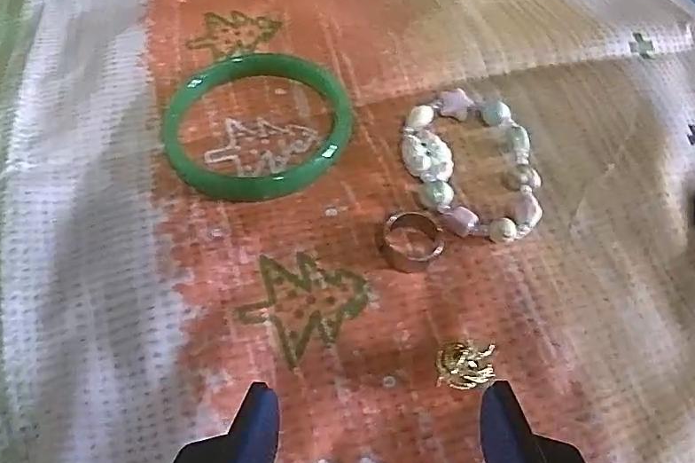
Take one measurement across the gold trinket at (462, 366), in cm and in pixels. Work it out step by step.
Actual size ≈ 1.9 cm
Edge pixels: (435, 366), (494, 366)
Size in the image = 494 - 435 = 59 px
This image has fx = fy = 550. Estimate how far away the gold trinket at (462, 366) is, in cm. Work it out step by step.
Depth = focal length × actual size / size in the image = 550 × 1.9 / 59 = 17.7 cm
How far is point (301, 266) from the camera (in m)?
0.18
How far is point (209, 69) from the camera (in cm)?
21.8
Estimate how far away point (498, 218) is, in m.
0.19
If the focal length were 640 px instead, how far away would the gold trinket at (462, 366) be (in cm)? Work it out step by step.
Depth = focal length × actual size / size in the image = 640 × 1.9 / 59 = 20.6 cm
